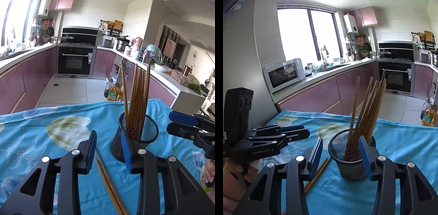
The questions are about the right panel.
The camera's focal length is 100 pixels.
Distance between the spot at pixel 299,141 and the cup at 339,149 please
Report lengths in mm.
201mm.
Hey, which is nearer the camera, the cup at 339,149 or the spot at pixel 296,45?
The cup at 339,149.
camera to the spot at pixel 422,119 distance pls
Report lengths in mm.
1083mm.
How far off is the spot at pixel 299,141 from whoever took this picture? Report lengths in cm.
35.4cm.
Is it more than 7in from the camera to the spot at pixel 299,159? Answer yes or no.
No.
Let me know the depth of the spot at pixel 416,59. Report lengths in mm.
1517mm.
